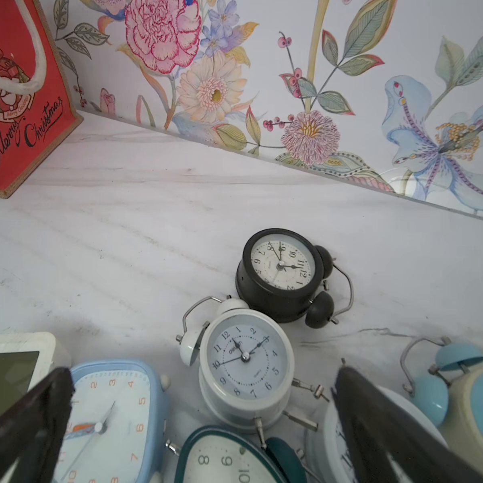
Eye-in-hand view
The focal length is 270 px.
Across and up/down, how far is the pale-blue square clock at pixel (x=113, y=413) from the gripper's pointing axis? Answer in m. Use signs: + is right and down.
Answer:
[-0.070, 0.123]
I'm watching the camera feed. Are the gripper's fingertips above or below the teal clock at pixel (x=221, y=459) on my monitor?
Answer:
above
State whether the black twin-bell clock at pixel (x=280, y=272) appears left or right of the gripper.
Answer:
right
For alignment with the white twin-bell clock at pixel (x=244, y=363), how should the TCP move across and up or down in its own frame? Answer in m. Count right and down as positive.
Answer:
[0.033, 0.100]
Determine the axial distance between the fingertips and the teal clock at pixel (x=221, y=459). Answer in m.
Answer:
0.036
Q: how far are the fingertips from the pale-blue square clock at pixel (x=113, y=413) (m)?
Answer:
0.156
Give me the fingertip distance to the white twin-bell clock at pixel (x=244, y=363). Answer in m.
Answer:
0.138
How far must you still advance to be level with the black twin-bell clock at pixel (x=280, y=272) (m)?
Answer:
0.167
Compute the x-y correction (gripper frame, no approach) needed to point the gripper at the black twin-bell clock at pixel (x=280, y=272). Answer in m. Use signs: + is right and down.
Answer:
[0.077, 0.070]
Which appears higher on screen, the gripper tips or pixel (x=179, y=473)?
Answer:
the gripper tips
